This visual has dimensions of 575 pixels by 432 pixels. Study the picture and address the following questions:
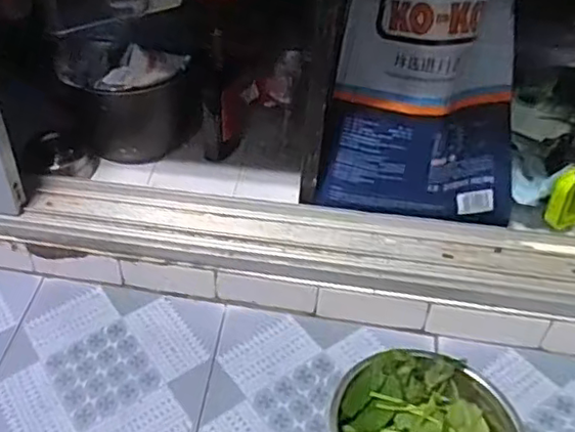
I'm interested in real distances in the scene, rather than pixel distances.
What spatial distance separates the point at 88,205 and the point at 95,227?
4.0 cm

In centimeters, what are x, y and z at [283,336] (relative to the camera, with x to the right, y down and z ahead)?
(-0.8, 17.2, 92.5)

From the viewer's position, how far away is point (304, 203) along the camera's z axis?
0.953 metres

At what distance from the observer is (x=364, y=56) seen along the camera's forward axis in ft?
2.870

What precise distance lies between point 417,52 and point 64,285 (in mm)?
609

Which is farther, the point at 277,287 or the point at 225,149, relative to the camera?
the point at 225,149

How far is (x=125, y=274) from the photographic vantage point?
94.3 cm

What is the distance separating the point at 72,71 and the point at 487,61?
23.25 inches

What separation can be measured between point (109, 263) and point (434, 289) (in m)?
0.466

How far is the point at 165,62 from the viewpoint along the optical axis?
3.137ft

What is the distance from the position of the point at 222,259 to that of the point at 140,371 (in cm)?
19.4

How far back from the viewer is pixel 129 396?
84.0 centimetres

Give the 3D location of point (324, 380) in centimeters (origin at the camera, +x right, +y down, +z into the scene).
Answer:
(4.6, 22.0, 87.7)

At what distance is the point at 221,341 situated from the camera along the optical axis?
911mm

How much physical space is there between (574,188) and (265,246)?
412 millimetres

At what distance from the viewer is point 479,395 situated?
0.839m

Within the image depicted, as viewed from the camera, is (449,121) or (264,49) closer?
(449,121)

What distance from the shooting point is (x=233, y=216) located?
36.87 inches

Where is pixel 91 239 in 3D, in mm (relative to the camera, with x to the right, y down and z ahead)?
(-298, 36, 930)

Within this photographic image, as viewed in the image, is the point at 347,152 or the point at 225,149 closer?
the point at 347,152

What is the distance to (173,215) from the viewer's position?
94.2cm
